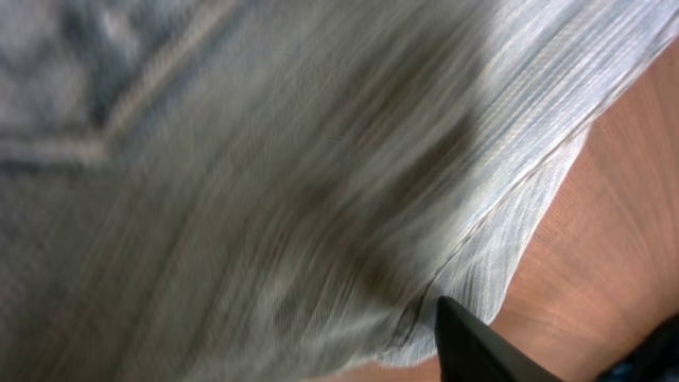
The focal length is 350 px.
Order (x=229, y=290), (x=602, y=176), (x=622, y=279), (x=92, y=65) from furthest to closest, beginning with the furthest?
(x=622, y=279), (x=602, y=176), (x=229, y=290), (x=92, y=65)

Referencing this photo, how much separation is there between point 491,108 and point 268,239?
9.4cm

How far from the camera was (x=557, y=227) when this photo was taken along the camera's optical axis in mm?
215

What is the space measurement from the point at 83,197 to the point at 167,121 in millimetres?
28

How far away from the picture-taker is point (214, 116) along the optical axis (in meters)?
0.088

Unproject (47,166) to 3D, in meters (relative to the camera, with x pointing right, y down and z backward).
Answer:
(-0.067, -0.006, -0.078)

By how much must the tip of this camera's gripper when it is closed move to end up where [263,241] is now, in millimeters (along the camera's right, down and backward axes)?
(-25, -17, -22)

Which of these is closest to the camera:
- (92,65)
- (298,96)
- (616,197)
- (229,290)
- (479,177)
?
(92,65)

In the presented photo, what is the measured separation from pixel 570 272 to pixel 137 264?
29.5 centimetres

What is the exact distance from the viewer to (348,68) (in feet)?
0.319

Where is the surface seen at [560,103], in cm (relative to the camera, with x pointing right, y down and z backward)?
(9.4, -3.8, -14.5)

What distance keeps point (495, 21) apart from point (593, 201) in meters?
0.166

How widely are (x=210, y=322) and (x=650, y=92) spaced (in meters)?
0.230

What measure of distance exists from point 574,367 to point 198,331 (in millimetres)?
610

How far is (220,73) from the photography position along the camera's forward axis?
84 mm

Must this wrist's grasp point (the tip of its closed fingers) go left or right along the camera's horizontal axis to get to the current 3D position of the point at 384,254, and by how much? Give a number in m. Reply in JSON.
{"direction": "right", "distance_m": 0.019}

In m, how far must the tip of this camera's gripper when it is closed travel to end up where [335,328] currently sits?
0.067

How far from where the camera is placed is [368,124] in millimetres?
110

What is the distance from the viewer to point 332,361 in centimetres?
16.3

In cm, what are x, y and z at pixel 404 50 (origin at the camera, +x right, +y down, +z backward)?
(1.9, -4.2, -10.2)

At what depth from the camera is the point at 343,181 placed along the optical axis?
11.8 cm

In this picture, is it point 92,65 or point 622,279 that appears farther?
point 622,279

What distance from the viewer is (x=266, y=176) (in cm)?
10.4

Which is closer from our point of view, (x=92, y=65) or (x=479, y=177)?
(x=92, y=65)

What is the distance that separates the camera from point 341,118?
0.105m

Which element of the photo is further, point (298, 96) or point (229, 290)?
point (229, 290)

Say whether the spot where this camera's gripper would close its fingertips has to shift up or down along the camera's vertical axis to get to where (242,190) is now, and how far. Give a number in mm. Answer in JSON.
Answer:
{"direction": "up", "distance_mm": 34}
